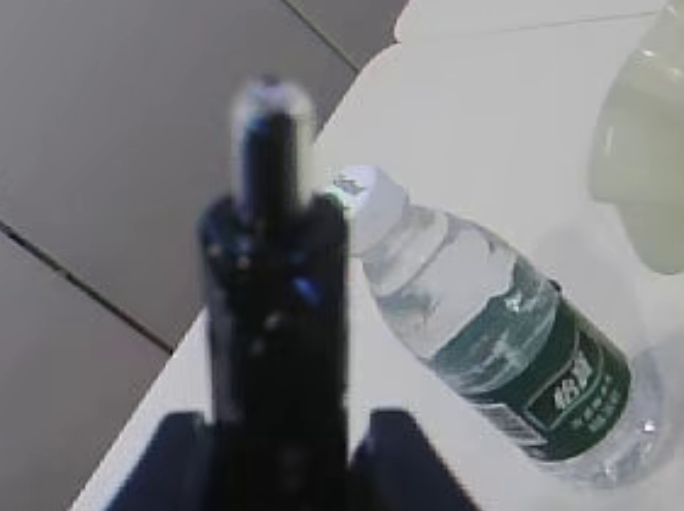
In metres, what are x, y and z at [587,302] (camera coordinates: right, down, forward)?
(0.121, 0.023, 0.600)

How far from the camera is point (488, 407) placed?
49.5cm

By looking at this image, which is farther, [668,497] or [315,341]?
[668,497]

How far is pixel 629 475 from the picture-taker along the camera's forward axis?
512 millimetres

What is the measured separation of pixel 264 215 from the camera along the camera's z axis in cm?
9.6

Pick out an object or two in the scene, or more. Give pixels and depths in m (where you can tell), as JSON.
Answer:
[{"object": "plate", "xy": [651, 183], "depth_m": 0.562}, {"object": "water bottle", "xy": [500, 329]}]

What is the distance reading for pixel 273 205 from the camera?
9.6 centimetres

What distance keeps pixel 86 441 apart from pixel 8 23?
1.393 feet

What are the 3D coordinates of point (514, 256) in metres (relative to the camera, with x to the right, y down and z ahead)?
(0.070, 0.000, 0.487)

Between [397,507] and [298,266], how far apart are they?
21 millimetres

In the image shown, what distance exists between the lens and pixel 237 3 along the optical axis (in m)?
1.221

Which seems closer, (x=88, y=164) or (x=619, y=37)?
(x=619, y=37)

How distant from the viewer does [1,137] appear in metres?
1.114

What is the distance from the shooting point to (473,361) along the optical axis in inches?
18.78

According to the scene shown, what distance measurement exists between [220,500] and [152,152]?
1.110 meters

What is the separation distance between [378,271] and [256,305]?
0.373 metres

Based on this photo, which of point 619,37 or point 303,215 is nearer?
point 303,215

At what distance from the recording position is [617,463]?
50.9 cm
